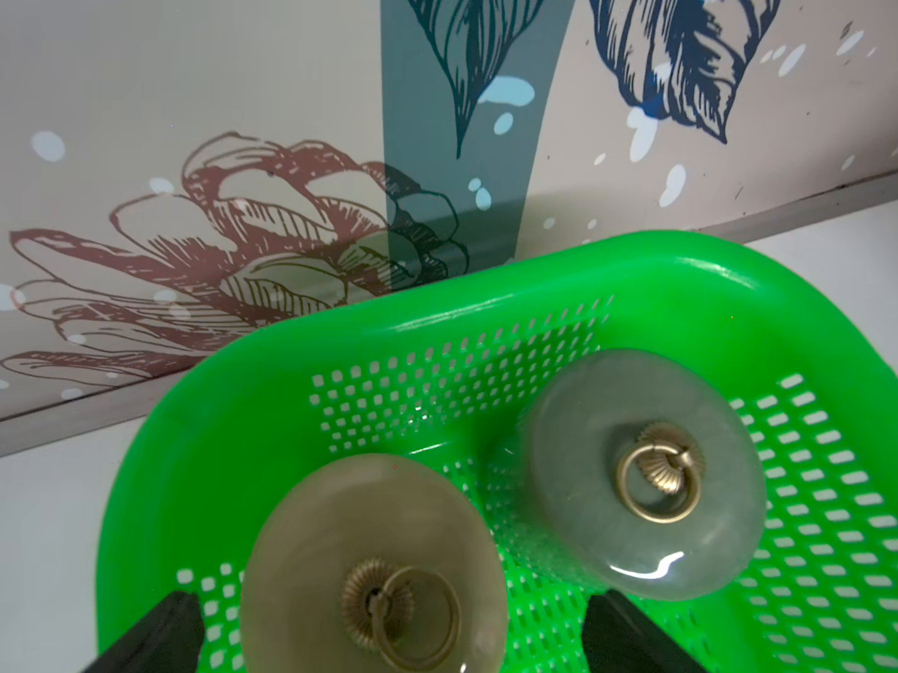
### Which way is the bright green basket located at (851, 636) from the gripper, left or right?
right

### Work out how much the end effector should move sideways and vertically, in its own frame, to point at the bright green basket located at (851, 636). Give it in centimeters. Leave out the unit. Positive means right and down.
17.2, 6.8

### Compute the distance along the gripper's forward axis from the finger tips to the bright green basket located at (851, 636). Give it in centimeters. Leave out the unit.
3.6

